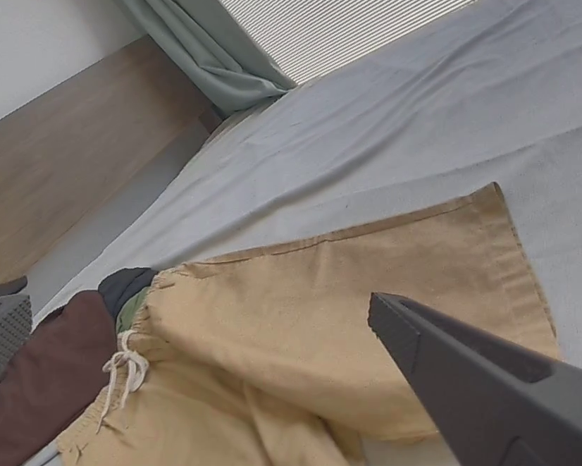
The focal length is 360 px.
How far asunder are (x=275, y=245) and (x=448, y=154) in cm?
25.4

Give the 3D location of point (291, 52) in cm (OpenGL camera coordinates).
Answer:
(2.1, 61.3, -117.7)

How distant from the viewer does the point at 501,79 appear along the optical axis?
0.50 metres

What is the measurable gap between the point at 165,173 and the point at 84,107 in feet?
1.19

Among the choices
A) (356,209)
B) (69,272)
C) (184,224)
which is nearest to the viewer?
(356,209)

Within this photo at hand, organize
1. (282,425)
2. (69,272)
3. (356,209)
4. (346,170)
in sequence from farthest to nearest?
1. (69,272)
2. (346,170)
3. (356,209)
4. (282,425)

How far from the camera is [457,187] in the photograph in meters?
0.41

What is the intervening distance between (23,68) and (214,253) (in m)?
0.91

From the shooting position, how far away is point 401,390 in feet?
0.79

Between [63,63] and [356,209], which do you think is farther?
[63,63]

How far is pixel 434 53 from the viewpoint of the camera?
0.72 meters

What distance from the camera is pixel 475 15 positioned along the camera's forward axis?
0.73 metres

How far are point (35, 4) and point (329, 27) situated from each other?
1037 millimetres

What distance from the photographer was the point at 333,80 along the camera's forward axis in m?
1.01

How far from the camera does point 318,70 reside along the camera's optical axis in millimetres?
1206

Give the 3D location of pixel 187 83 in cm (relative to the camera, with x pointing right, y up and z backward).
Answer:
(-39.7, 57.5, -130.8)

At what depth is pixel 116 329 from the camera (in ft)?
1.73

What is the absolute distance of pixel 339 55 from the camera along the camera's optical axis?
1.14 metres

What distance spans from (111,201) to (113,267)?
358mm

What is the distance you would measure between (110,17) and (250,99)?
2.109 ft

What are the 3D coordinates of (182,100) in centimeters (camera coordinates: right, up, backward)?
(-40.6, 49.3, -128.3)

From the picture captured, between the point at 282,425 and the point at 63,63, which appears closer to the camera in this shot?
the point at 282,425

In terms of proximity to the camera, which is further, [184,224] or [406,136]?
[184,224]
